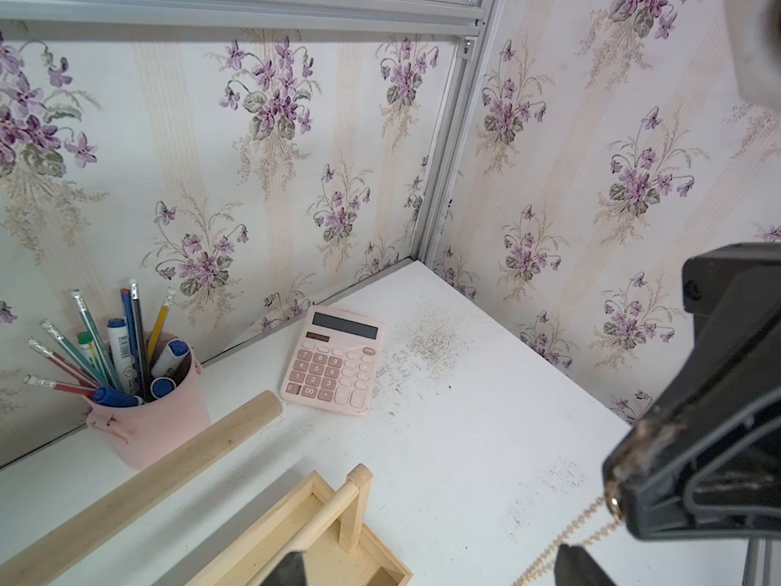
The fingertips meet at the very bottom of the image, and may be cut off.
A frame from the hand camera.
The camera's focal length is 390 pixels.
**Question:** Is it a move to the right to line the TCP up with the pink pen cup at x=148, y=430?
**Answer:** no

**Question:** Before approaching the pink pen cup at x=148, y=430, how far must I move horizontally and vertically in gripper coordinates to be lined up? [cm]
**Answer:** Move the gripper 28.2 centimeters to the left and 15.4 centimeters down.

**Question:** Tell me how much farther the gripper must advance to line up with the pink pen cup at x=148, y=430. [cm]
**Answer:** Looks like 24.4 centimeters.

